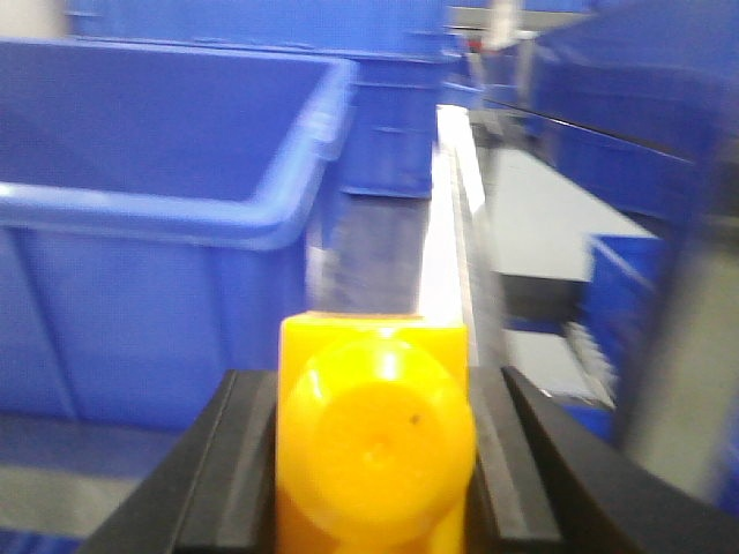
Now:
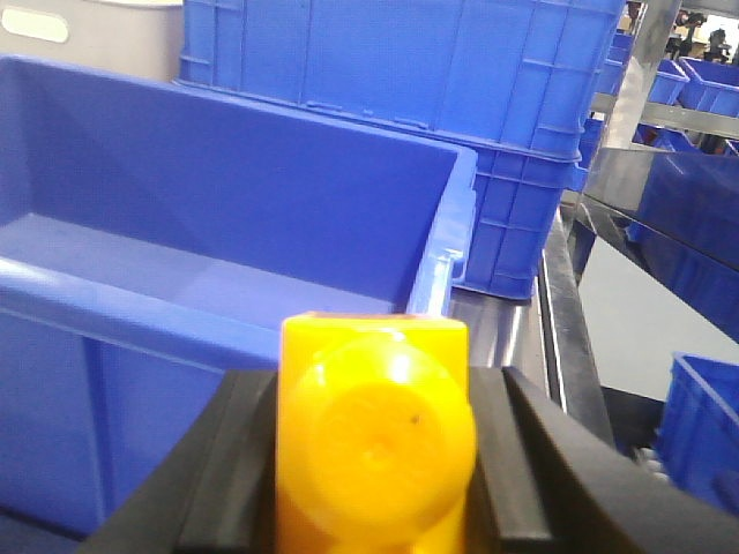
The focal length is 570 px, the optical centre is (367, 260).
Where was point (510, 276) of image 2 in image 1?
[410, 176]
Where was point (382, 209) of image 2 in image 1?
[280, 127]
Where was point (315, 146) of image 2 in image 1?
[208, 77]
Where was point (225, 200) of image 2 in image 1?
[136, 141]
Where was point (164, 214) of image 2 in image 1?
[82, 164]
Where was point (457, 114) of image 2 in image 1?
[335, 32]
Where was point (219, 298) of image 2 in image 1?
hidden
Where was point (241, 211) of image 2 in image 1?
[154, 150]
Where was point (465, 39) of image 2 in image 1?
out of view
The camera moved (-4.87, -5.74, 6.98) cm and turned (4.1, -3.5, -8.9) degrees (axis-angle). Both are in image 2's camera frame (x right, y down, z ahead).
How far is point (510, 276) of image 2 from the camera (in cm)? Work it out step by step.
Match in image 1: (410, 176)
Lens distortion: small
Without the rotation = (410, 176) rotated by (-4.1, 3.5, 8.9) degrees = (454, 227)
Disparity in x = 454 − 510 = -56 px
Pixels from centre = 454 − 367 = 87 px
Depth = (focal length × move right − pixels from centre × move ahead) ÷ disparity = (570 × (-4.87) − 87 × 6.98) ÷ (-56) = (-2775.9 − 607.26) ÷ (-56) = -3383.16 ÷ (-56) = 60.4 cm
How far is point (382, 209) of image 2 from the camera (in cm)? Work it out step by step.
Match in image 1: (280, 127)
Lens distortion: small
Without the rotation = (280, 127) rotated by (-4.1, 3.5, 8.9) degrees = (334, 161)
Disparity in x = 334 − 382 = -48 px
Pixels from centre = 334 − 367 = -33 px
Depth = (focal length × move right − pixels from centre × move ahead) ÷ disparity = (570 × (-4.87) − (-33) × 6.98) ÷ (-48) = (-2775.9 − (-230.34)) ÷ (-48) = -2545.56 ÷ (-48) = 53.0 cm
